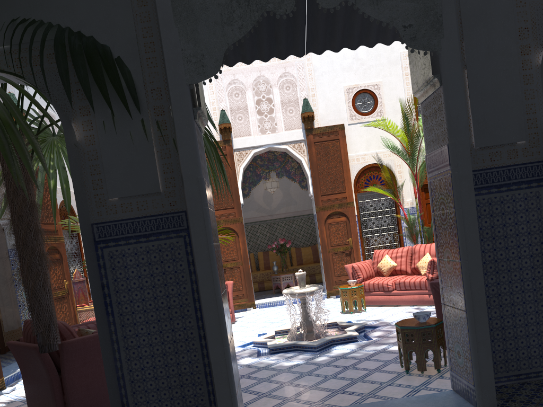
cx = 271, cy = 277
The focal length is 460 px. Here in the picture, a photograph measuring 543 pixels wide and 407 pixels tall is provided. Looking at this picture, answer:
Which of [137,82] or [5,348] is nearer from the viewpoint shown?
[137,82]

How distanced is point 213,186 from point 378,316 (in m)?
3.12

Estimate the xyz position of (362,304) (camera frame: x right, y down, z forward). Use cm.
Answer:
(112, 34, 568)

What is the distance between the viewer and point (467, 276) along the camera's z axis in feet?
6.74

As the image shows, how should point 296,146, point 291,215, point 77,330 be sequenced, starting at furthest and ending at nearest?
point 291,215
point 296,146
point 77,330

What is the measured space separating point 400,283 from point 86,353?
12.2 feet

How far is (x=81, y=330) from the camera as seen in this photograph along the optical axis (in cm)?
327

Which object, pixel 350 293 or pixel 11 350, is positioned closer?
pixel 11 350

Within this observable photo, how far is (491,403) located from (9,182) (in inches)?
108

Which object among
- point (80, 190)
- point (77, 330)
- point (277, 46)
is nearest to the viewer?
point (80, 190)

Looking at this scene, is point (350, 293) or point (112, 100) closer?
point (112, 100)

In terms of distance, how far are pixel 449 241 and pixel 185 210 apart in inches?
49.9

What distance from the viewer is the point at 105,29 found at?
221 centimetres

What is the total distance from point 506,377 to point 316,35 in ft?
7.36

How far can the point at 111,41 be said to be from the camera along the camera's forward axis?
222 cm

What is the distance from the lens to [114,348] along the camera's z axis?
2.33 meters

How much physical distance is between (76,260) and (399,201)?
4459 mm

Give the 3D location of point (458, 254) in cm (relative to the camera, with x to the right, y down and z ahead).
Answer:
(84, -10, 207)

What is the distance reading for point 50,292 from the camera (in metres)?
2.64

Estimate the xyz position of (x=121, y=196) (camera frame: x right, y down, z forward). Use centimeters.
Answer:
(-73, -39, 227)

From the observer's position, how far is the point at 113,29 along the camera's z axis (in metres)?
2.21

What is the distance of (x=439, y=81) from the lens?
79.2 inches

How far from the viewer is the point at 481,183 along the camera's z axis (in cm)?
232
